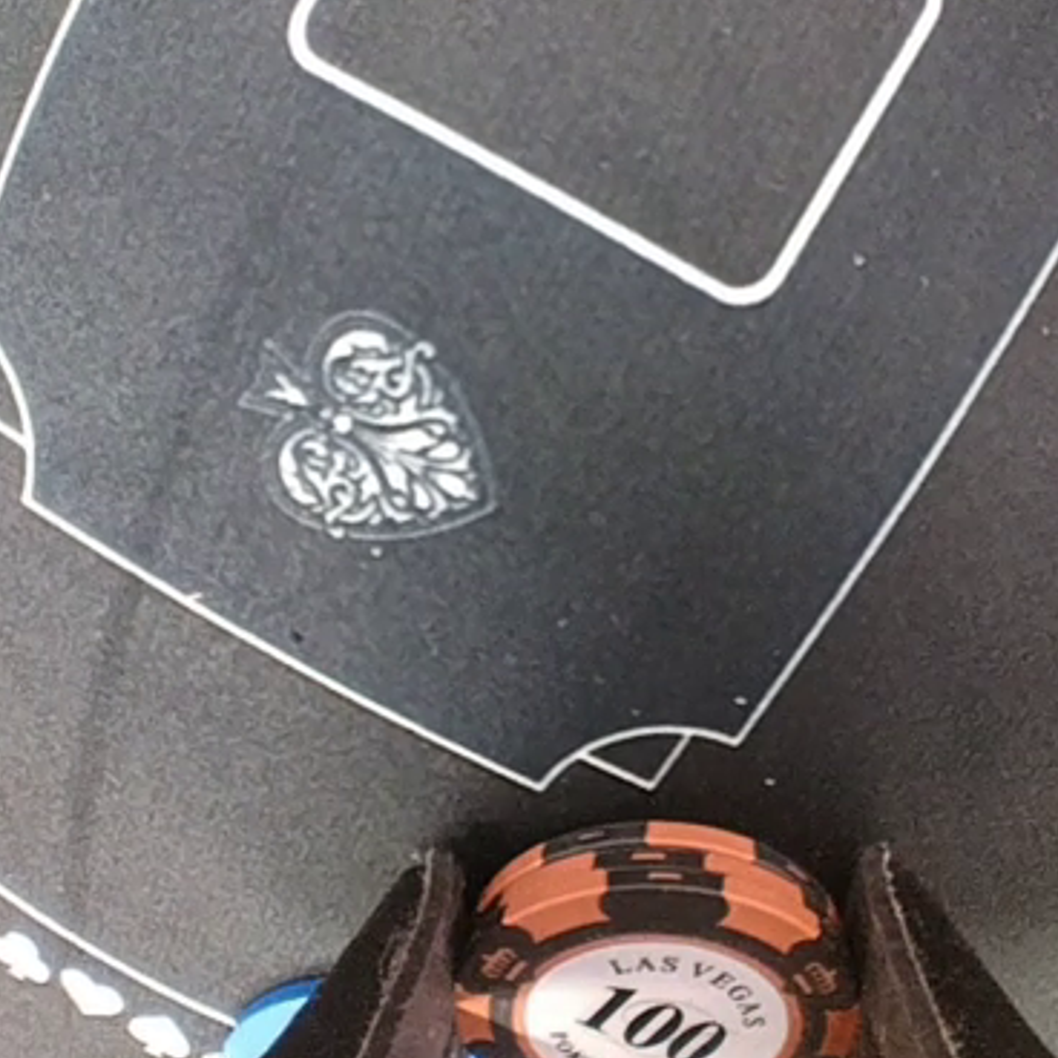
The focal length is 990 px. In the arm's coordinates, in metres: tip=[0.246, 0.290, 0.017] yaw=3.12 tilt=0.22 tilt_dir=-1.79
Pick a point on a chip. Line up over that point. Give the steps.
Chip: pixel (651, 958)
Going straight down, the gripper lands at: (655, 912)
Error right in the image ~ 0.000 m
Error up in the image ~ 0.007 m (as if seen from straight overhead; perspective puts the point's pixel below the landing spot)
Image right, in the arm's axes = (cos(yaw), sin(yaw)) = (cos(3.12), sin(3.12)) = (-1.000, 0.022)
Image up, in the arm's axes = (-sin(yaw), cos(yaw)) = (-0.022, -1.000)
Move = error right * image right + error up * image up = 0.000 * (-1.000, 0.022) + 0.007 * (-0.022, -1.000) = (0.000, -0.007) m
New position = tip + move = (0.246, 0.290) + (0.000, -0.007) = (0.246, 0.283) m
Length of the move = sqrt(0.000**2 + (-0.007)**2) = 0.007 m
Already lined up (within 0.02 m)? 0.007 < 0.02, so yes
